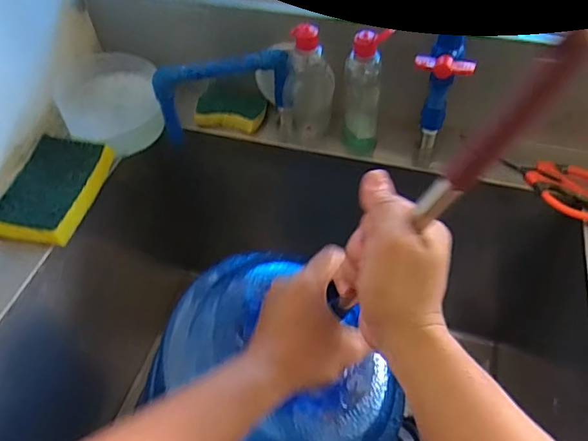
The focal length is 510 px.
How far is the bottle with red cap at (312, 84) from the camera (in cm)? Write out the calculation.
Opposite edges: (313, 24), (311, 144)
Physical size ≈ 16.0 cm
Size in the image = √((313 − 311)² + (144 − 24)²) = 120 px
Distance = focal length × physical size ÷ size in the image = 510 × 16.0 ÷ 120 = 68.0 cm
